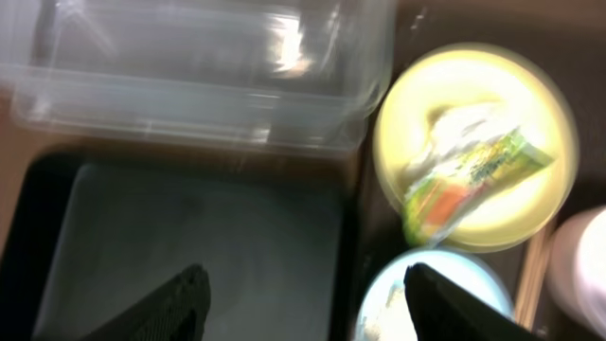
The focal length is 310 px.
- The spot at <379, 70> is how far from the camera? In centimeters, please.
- 20.4 cm.
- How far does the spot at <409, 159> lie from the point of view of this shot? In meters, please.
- 0.296 m.
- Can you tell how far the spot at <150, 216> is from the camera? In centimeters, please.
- 27.6 cm.
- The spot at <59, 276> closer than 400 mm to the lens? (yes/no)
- Yes.
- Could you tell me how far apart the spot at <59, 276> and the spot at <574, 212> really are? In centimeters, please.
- 48.2 cm.
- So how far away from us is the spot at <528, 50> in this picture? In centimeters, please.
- 32.6 cm.
